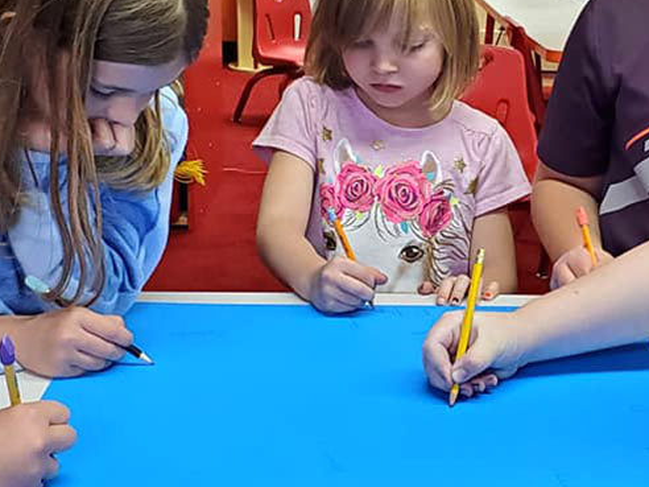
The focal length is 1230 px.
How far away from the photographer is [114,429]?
3.06ft

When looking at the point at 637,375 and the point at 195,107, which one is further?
the point at 195,107

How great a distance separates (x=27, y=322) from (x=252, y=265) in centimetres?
211

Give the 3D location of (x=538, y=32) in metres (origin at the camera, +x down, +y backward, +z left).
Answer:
(-0.50, -2.85, -0.50)

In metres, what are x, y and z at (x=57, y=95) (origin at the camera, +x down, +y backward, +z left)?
(-0.13, -1.15, 0.24)

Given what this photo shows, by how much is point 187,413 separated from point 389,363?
182 millimetres

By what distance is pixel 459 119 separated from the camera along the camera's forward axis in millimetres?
1638

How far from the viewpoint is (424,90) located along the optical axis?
160 cm

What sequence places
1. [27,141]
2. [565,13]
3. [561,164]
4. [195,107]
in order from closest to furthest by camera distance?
[27,141] < [561,164] < [565,13] < [195,107]

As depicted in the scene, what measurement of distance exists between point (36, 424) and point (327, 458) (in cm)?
19

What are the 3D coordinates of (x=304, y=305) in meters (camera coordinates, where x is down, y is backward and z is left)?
(0.06, -1.20, 0.02)

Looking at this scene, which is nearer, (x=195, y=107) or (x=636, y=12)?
(x=636, y=12)

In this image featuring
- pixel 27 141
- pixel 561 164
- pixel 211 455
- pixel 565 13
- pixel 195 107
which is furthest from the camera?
pixel 195 107

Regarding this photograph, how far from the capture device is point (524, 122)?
2.26 m

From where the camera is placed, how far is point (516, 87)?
222 cm

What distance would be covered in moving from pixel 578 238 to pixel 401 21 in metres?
0.36

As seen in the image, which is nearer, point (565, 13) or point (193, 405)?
point (193, 405)

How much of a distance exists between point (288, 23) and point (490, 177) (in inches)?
109

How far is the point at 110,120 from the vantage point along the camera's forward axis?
46.4 inches

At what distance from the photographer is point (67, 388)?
1.01 meters

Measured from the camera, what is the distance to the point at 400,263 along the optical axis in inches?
63.6

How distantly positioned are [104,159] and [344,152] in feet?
1.50

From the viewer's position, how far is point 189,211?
11.7 ft
